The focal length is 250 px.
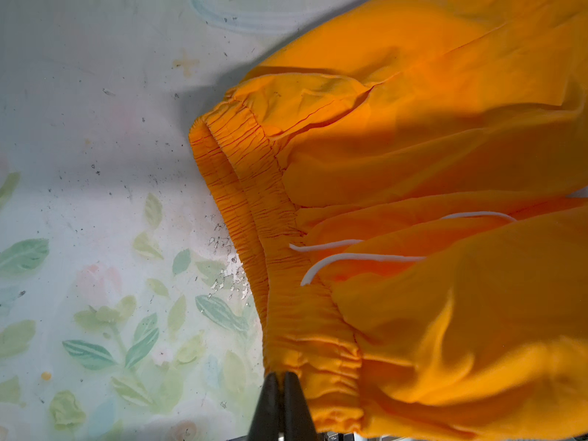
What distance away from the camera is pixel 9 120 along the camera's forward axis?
8.12 inches

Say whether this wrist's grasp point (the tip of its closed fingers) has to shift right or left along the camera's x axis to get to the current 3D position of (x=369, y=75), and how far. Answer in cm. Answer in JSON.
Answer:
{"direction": "right", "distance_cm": 8.2}

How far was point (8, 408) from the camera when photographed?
20.6 centimetres

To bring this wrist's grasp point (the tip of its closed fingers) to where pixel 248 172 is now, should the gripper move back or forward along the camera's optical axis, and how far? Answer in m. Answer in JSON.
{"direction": "forward", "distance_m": 0.131}

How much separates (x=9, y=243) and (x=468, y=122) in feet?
1.514

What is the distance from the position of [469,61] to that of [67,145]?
1.345 ft

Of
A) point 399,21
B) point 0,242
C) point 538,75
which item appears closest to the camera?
point 0,242

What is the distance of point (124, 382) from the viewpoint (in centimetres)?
23.4

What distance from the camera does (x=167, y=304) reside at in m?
0.244

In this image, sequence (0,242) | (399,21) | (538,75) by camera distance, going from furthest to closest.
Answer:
(538,75)
(399,21)
(0,242)

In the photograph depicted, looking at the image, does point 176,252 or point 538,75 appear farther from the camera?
point 538,75

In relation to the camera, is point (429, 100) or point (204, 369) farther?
point (429, 100)

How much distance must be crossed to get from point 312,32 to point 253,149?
0.435 ft

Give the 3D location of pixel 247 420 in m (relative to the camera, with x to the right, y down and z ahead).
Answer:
(-0.055, 0.218, 0.271)

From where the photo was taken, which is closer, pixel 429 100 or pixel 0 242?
pixel 0 242

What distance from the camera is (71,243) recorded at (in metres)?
0.220

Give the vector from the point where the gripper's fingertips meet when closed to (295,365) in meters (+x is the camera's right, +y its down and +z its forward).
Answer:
(0.007, 0.003, 0.017)

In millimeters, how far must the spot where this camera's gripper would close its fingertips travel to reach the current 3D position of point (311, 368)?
24

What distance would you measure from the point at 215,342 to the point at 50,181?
0.698 ft

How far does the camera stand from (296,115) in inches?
9.35

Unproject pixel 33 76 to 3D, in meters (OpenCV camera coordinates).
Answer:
(-0.226, -0.117, 0.211)

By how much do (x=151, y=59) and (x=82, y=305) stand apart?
0.228 m

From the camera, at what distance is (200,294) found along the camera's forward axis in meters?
0.254

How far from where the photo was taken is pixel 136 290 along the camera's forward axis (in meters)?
0.236

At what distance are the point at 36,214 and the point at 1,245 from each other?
0.125 ft

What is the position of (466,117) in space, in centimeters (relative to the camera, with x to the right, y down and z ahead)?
(18.4, -10.1, 28.5)

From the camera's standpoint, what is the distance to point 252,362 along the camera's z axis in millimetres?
271
